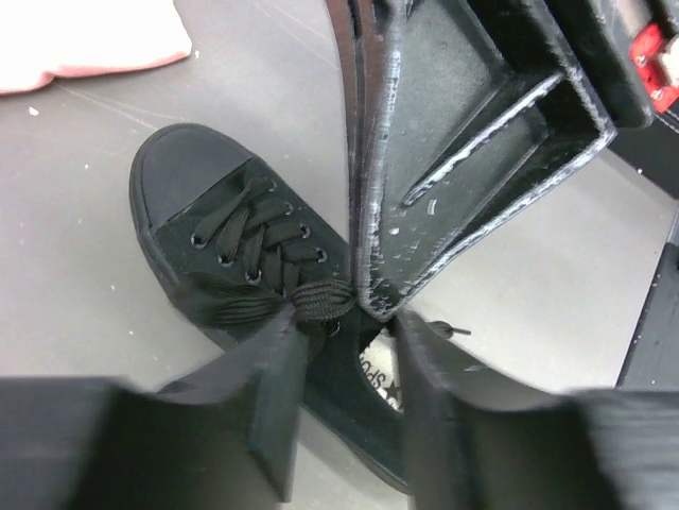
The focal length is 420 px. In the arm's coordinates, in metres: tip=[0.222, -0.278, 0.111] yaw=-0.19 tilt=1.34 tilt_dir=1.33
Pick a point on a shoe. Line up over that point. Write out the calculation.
Shoe: pixel (234, 247)
Going straight down, the gripper lands at: (347, 309)
Offset right in the picture ≈ -0.046 m
Offset up in the picture ≈ 0.043 m
Picture right, in the arm's axes = (cos(yaw), sin(yaw)) = (cos(-0.19), sin(-0.19)) = (0.982, -0.189)
Picture up, in the arm's axes = (-sin(yaw), cos(yaw)) = (0.189, 0.982)
Move = offset right · picture right + offset up · picture up = -0.046 · (0.982, -0.189) + 0.043 · (0.189, 0.982) = (-0.037, 0.051) m
Target = tip + move = (0.222, -0.278) + (-0.037, 0.051) = (0.185, -0.227) m
Distance to move = √((-0.037)² + 0.051²) = 0.063 m
Lined up to begin with (within 0.02 m)? 0.063 ≥ 0.02, so no
